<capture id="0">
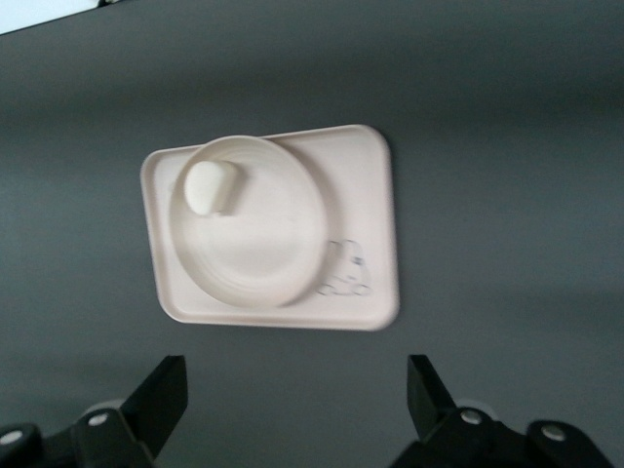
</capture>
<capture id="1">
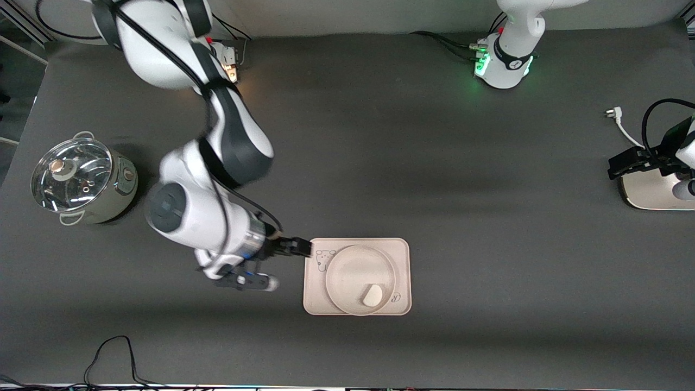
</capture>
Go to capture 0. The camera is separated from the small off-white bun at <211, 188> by 41.7 cm.
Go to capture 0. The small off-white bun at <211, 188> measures 5.4 cm across.
